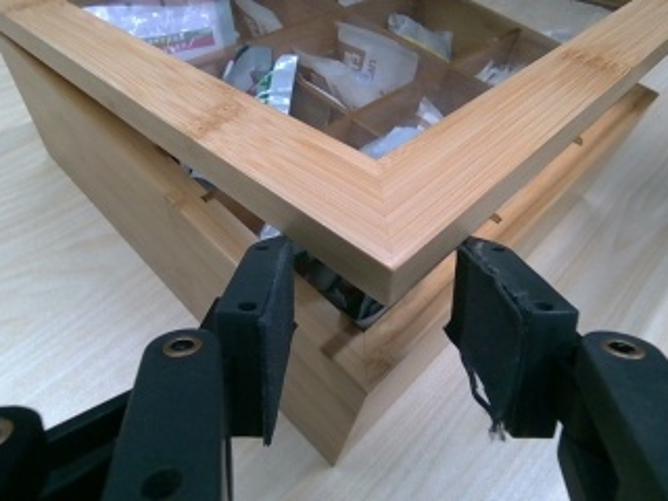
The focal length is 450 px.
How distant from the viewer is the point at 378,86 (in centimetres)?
22.3

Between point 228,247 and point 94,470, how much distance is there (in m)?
0.076

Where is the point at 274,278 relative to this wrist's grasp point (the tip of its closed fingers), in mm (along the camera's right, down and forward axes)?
(-21, -2, -30)

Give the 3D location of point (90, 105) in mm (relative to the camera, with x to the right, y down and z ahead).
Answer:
(-92, -55, 172)

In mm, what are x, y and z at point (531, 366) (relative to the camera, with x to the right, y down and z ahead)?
(32, 19, 72)

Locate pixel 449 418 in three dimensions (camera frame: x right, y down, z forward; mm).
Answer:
(48, 70, 187)

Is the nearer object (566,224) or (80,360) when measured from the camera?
(80,360)

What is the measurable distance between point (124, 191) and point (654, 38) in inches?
8.35

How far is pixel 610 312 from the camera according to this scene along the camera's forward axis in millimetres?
232

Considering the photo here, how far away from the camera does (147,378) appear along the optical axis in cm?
6.2

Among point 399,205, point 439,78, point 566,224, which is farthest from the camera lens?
point 566,224

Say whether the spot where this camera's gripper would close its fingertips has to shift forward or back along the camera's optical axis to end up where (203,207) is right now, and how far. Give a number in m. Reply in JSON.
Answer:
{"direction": "forward", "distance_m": 0.031}

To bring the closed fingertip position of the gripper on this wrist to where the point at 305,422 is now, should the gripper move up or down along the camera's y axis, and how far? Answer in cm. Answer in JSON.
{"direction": "down", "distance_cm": 5.5}

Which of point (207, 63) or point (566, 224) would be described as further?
point (566, 224)

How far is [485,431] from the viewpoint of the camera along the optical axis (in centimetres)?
18.6

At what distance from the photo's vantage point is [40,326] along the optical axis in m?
0.192

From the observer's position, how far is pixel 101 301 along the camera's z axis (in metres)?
0.203

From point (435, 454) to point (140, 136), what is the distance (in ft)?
0.538

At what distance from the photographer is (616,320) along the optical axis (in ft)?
0.749

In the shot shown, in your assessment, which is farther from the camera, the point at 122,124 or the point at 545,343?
the point at 122,124

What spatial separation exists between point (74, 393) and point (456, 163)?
168 mm

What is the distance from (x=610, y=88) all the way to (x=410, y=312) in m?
0.094

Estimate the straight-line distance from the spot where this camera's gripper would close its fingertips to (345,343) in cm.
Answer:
2.0

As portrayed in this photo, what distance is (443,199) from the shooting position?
0.092 meters

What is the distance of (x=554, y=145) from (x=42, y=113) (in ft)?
0.733

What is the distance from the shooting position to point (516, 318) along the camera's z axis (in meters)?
0.072

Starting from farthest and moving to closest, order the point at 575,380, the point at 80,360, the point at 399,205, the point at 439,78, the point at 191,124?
the point at 439,78
the point at 80,360
the point at 191,124
the point at 399,205
the point at 575,380
